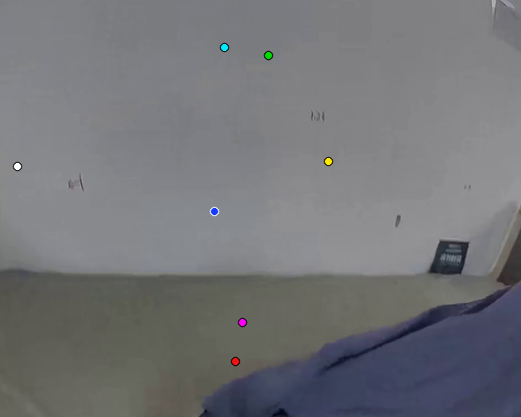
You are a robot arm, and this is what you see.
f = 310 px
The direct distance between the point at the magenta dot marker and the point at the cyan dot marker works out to 67.7 centimetres.
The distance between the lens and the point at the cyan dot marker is 71.5 centimetres.
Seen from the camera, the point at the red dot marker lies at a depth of 59.8 centimetres.
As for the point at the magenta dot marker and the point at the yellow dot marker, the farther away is the point at the yellow dot marker.
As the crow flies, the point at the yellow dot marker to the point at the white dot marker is 88.2 centimetres.
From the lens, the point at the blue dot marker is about 86.5 centimetres away.
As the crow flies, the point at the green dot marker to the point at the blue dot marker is 43.9 centimetres.
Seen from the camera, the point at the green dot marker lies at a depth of 73.9 centimetres.
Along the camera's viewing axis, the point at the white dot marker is 71.6 centimetres out.
